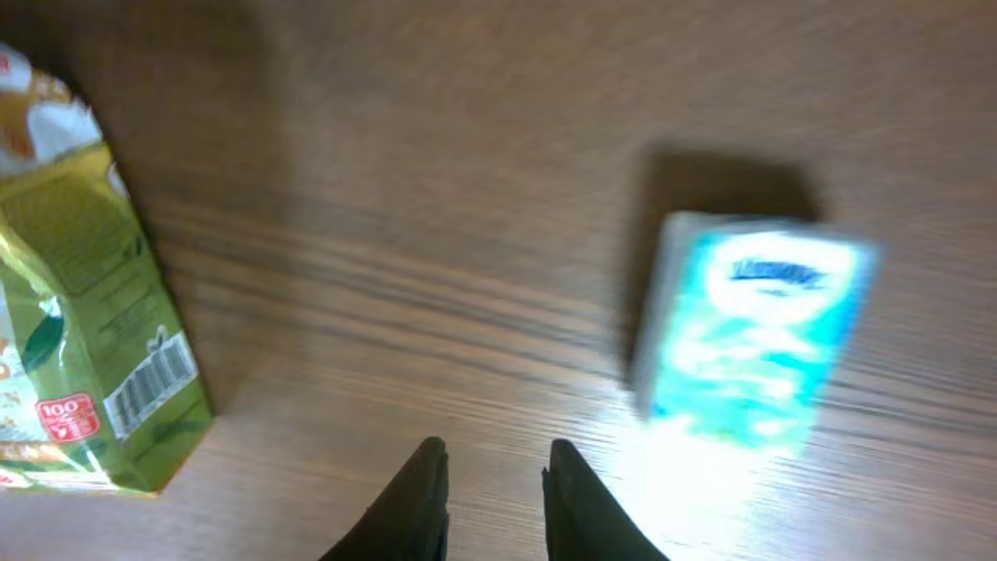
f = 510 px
<question>What's the approach distance from the fingertips to the green pouch at (108, 312), in meters?</question>
<answer>0.058 m.</answer>
<question>For alignment with the green pouch at (108, 312), is a rightward move of the end effector required? True or false?</question>
<answer>false</answer>
<question>whats the distance to the teal box at (754, 337) from the gripper fingers
(in meters)</question>
<answer>0.094 m from the fingertips.</answer>
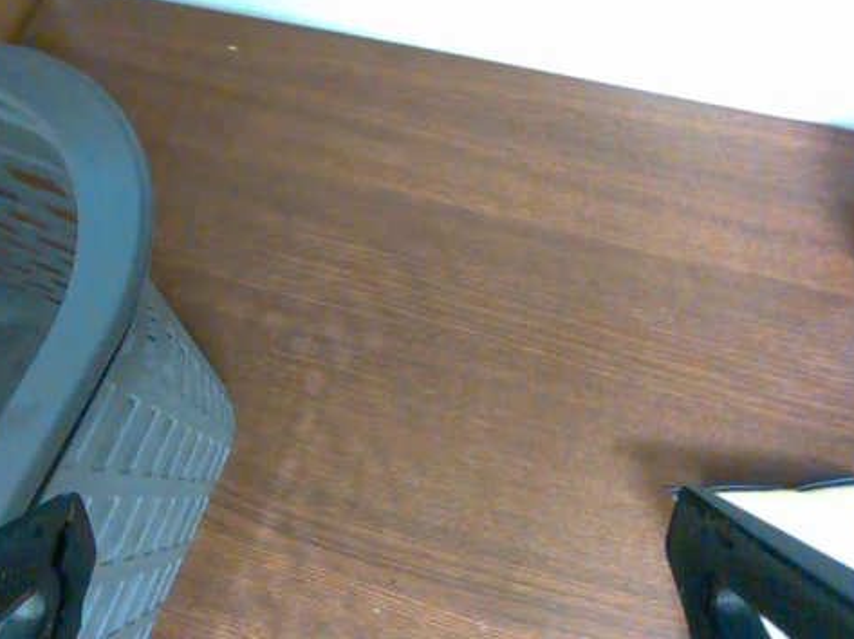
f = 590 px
<question>What's the approach distance from the fingertips to the white packet at (838, 533), in meters?</question>
<answer>0.189 m.</answer>
<question>For alignment with the white packet at (838, 533), is a rightward move of the end effector required? True or false?</question>
<answer>true</answer>
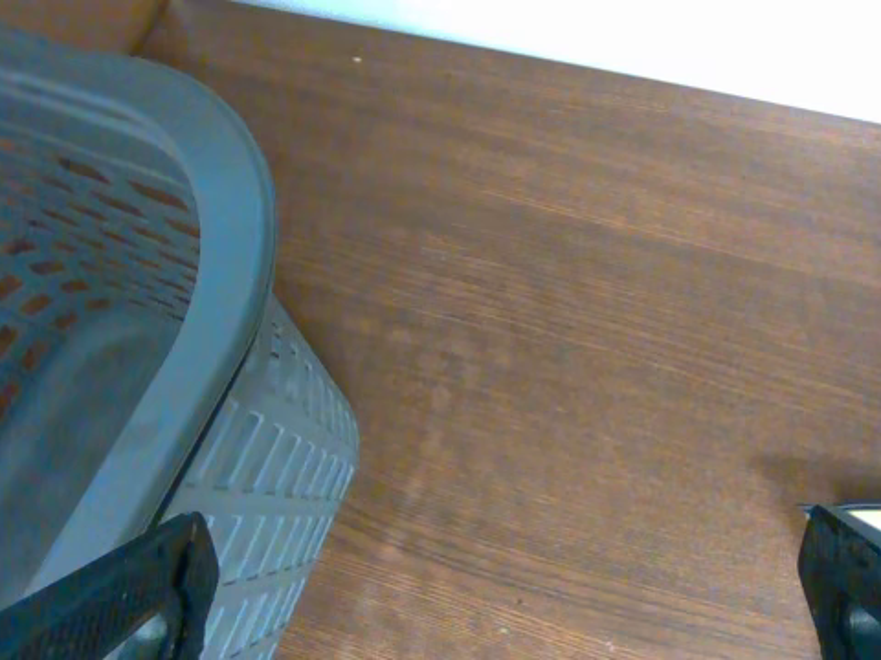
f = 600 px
<question>What's the approach distance from the fingertips to the grey perforated plastic basket at (90, 275), in meters?</question>
<answer>0.280 m.</answer>
<question>For alignment with the grey perforated plastic basket at (90, 275), is a rightward move of the end effector required? True or false?</question>
<answer>false</answer>
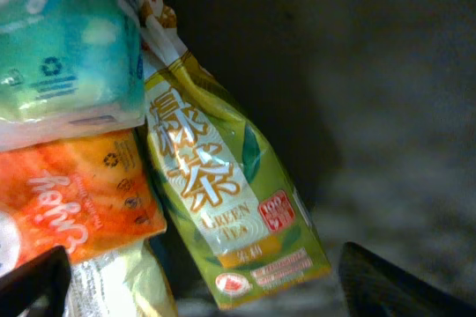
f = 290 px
<question>What's the approach distance from the fingertips to the tea carton at (227, 202), in meters?</question>
<answer>0.024 m.</answer>
<question>For alignment with the tissue packs at (39, 207), is a rightward move of the end effector required? True or false?</question>
<answer>false</answer>
